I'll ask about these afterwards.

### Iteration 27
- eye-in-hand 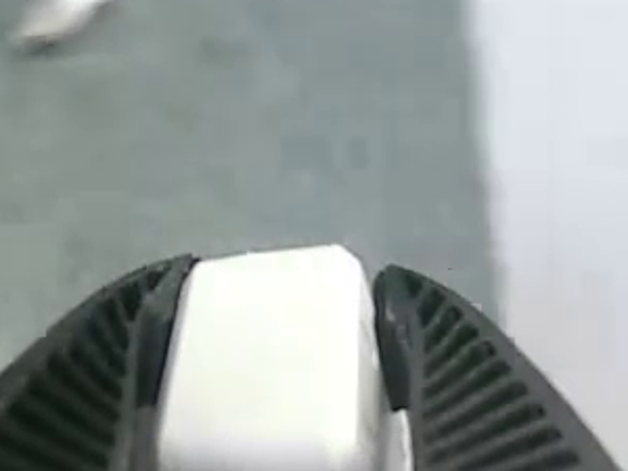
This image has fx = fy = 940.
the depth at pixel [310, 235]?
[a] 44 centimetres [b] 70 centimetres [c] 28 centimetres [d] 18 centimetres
a

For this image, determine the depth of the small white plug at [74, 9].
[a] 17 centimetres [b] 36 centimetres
b


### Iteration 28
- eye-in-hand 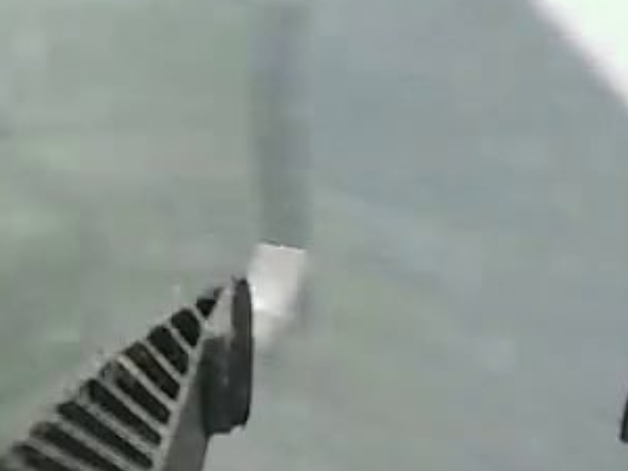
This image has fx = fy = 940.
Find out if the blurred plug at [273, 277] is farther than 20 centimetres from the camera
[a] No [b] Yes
b

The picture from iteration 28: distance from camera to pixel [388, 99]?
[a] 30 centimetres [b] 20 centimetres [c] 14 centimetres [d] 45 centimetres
d


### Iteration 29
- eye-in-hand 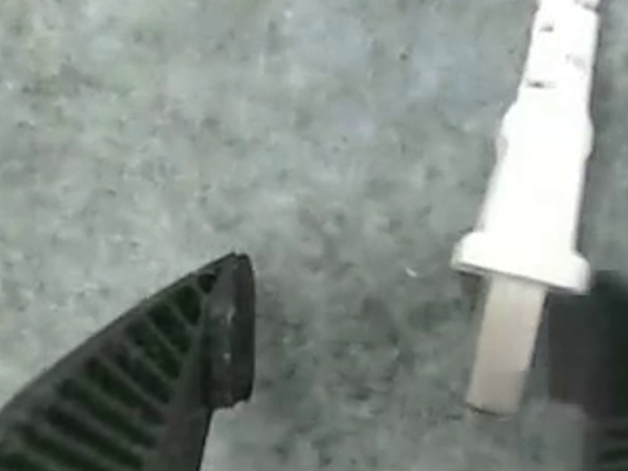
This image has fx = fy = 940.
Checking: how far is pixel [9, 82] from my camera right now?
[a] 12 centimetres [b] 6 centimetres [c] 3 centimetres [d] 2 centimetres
a

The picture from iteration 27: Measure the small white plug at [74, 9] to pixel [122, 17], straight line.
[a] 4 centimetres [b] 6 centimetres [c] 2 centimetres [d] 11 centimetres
c

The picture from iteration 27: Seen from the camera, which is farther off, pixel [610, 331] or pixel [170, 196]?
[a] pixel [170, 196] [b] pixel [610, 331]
b

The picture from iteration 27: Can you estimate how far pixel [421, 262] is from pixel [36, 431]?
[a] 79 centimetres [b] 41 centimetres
b

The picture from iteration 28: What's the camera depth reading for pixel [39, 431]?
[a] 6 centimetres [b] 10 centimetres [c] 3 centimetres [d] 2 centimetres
b

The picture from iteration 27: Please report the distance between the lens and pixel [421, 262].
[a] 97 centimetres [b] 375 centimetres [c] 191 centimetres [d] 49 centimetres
d

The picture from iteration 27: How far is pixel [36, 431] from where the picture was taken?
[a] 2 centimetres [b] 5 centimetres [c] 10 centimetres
c

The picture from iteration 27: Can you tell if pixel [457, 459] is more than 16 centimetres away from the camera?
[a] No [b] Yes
a

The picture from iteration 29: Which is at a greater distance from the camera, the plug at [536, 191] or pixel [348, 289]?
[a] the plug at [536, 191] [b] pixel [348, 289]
b

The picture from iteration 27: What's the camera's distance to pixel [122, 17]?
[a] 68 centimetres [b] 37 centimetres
b

